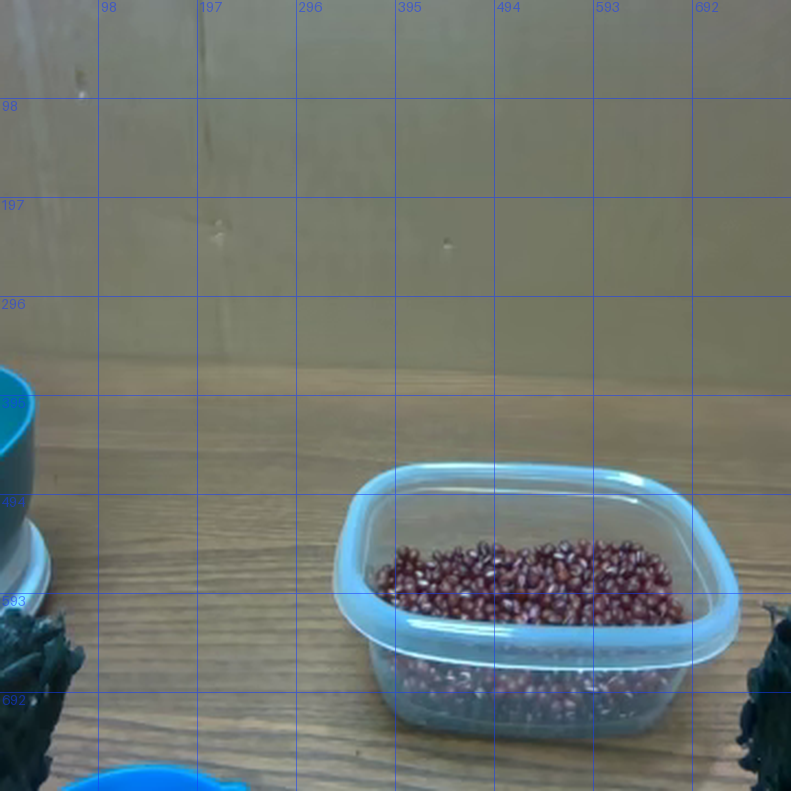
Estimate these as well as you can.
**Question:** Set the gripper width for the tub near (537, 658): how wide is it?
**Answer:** 15.3 cm.

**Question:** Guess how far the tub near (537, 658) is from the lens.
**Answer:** 25.0 cm.

